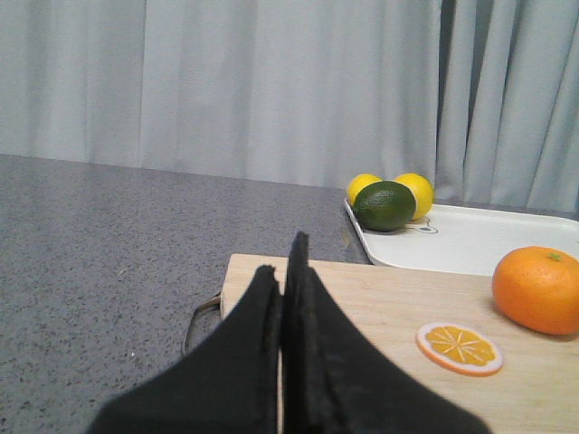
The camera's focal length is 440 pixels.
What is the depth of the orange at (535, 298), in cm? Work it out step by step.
True span ≈ 6.7 cm
Edge pixels: (535, 246), (535, 330)
Span in pixels = 330 − 246 = 84 px
Distance from the camera = focal length × true span ÷ span in pixels = 440 × 6.7 ÷ 84 = 35.1 cm
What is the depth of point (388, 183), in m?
0.584
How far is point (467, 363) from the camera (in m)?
0.292
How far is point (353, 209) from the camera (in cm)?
58.0
